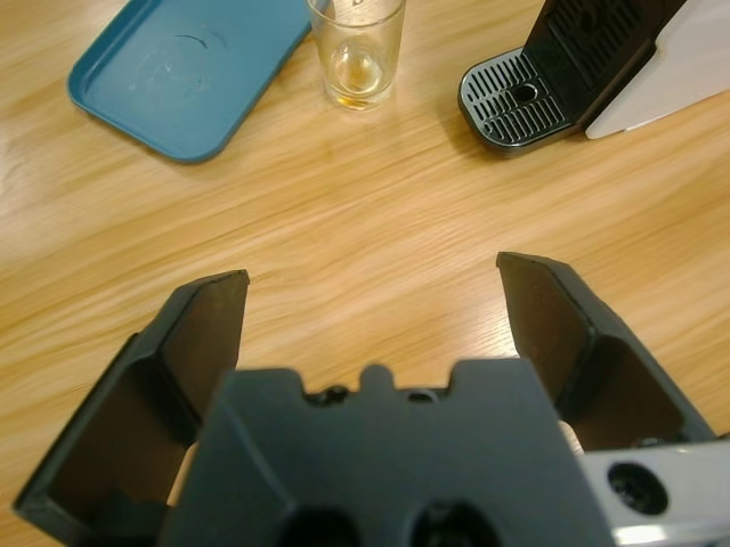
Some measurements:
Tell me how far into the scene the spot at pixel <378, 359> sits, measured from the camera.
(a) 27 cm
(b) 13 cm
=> a
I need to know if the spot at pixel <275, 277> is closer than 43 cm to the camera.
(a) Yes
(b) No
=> a
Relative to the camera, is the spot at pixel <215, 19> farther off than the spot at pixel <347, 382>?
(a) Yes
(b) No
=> a
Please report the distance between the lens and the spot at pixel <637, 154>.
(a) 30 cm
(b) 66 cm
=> a
